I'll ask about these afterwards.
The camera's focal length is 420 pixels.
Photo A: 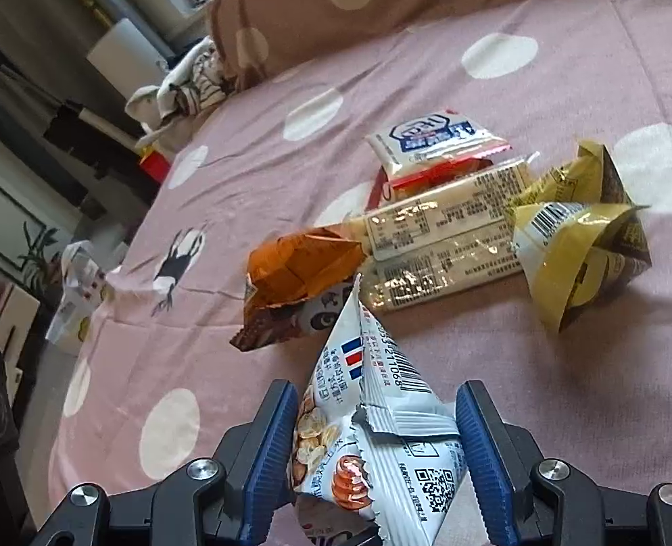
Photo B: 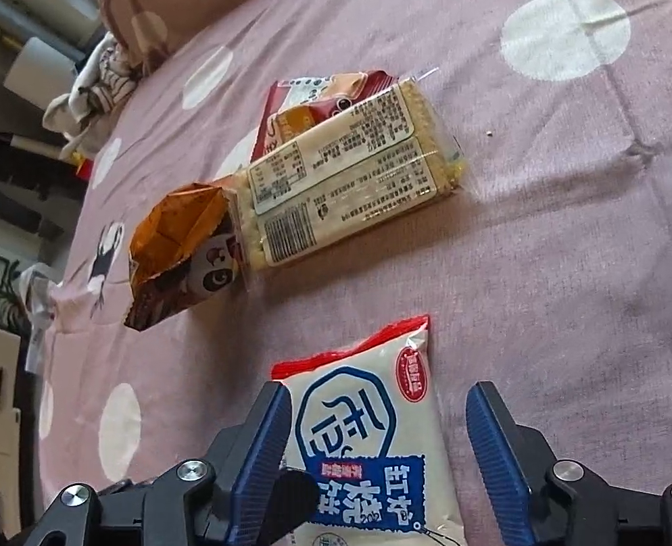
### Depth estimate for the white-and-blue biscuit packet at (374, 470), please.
12.3 cm

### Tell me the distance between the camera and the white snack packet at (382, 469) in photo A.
8.9 cm

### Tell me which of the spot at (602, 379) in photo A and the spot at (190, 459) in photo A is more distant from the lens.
The spot at (190, 459) in photo A

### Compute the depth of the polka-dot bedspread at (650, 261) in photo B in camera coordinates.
10.0 cm

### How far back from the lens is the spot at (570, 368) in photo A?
14.8 cm

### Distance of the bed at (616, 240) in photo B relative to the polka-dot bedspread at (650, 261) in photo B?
1.3 cm

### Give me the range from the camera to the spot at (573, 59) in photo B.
13.9 cm

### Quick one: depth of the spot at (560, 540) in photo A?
5.3 cm

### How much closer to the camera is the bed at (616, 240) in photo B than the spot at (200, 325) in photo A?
19.9 cm

